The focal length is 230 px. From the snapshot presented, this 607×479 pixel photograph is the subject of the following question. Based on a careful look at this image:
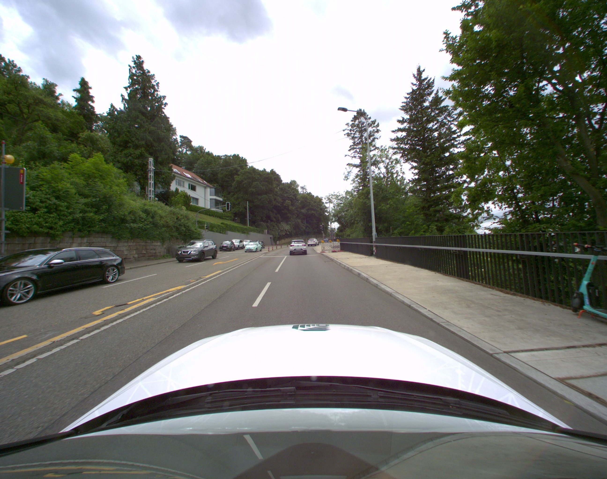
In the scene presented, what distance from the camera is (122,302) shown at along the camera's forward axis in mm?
6008

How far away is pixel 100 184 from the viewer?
535 inches

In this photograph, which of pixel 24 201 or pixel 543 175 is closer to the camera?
pixel 543 175

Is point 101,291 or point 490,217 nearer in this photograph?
point 101,291

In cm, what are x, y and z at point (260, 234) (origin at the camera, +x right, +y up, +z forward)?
(-1175, 89, 5690)

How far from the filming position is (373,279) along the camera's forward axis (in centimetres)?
754

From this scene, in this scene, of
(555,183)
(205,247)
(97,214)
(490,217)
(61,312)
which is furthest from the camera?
(205,247)

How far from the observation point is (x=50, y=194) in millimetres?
10680

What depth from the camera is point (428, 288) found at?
6.12 metres

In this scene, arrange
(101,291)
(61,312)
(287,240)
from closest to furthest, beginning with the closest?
(61,312)
(101,291)
(287,240)

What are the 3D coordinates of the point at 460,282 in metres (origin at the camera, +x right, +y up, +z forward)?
(4.40, -1.25, 6.53)

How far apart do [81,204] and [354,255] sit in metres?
16.9

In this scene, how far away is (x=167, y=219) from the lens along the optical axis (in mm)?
19776

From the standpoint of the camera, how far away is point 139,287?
794 centimetres

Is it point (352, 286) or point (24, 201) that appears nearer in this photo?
point (352, 286)

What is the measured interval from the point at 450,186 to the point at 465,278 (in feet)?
59.7

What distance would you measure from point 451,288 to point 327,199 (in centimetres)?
4039

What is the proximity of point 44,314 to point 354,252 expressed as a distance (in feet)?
58.1

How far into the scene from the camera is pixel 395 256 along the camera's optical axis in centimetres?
1192

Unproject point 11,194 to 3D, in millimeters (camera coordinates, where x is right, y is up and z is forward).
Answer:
(-11303, 1666, 8652)

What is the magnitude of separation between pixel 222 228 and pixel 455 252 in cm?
3845

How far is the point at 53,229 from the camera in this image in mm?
10714

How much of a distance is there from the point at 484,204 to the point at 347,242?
14569 mm
